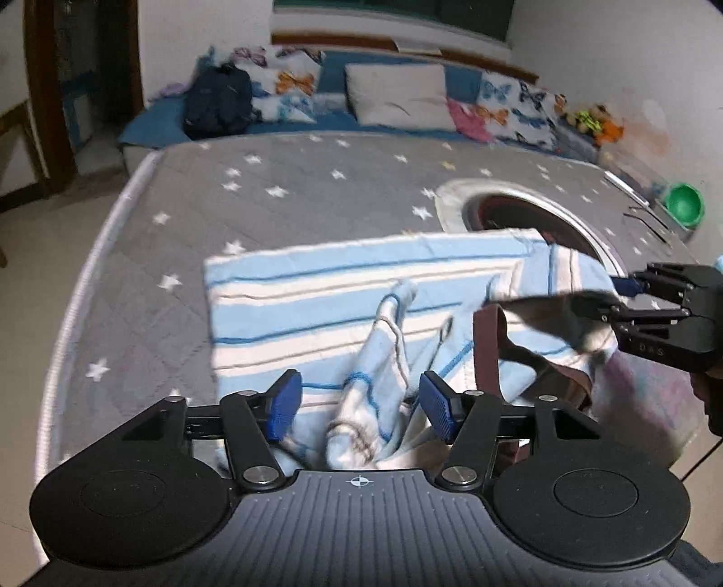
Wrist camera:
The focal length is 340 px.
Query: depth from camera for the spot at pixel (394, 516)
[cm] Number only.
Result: 5.2
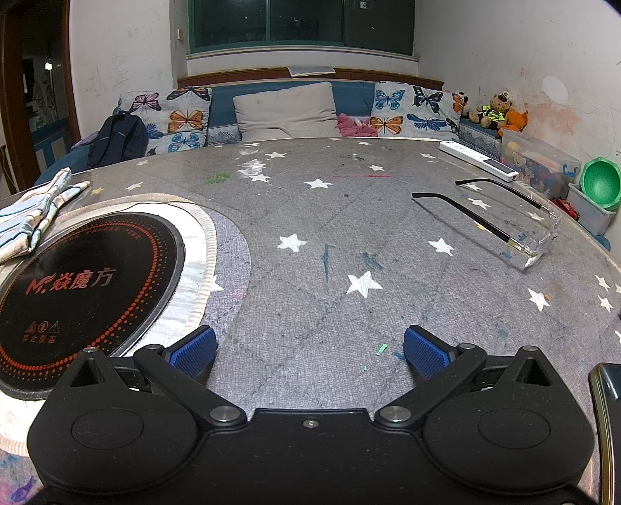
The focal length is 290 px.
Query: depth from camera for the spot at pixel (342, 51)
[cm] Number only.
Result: 202.2
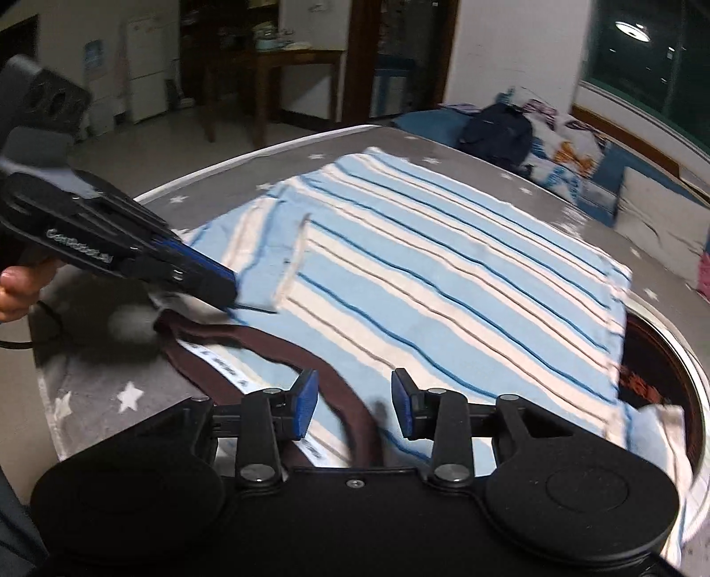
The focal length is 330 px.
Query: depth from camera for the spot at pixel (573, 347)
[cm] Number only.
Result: 23.3
